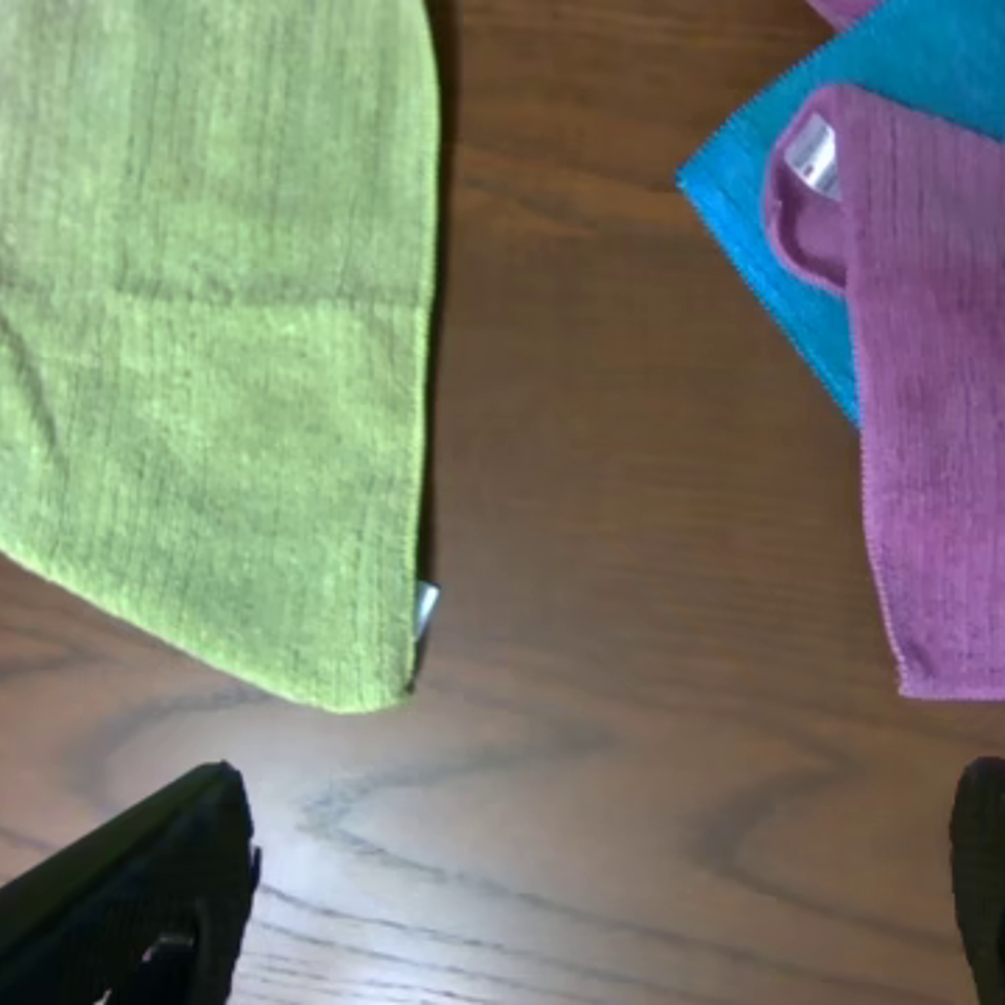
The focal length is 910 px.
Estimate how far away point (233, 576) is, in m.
0.330
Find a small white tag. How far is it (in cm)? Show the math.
Position in the image: (810, 154)
Endpoints: (808, 118), (812, 188)
Span in the image = √((812 - 808)² + (188 - 118)²) = 70 px
Actual span ≈ 2.4 cm
Depth = focal length × actual span / span in the image = 910 × 2.4 / 70 = 31.2 cm
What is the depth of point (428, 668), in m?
0.328
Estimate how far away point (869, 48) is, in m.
0.310
